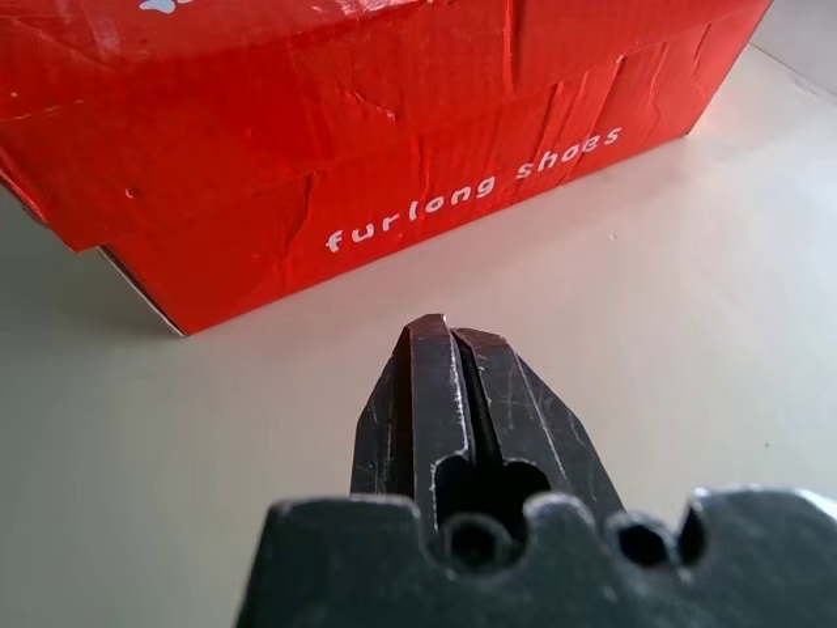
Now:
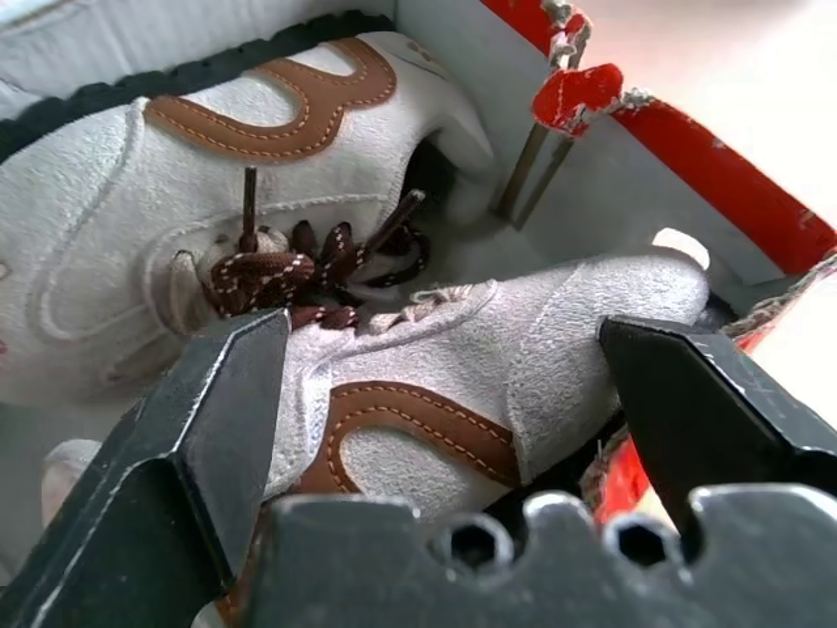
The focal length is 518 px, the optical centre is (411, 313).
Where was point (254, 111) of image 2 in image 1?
out of view
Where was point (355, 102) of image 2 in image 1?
out of view
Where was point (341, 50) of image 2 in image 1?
out of view
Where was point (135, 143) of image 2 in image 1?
out of view
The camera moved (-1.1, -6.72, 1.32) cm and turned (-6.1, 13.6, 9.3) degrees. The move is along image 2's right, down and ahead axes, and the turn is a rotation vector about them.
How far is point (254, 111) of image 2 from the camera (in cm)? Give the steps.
In image 1: out of view, so can't triangulate
Estimated depth ≈ 13.0 cm
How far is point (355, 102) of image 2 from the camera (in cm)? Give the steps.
In image 1: out of view, so can't triangulate
Estimated depth ≈ 14.0 cm
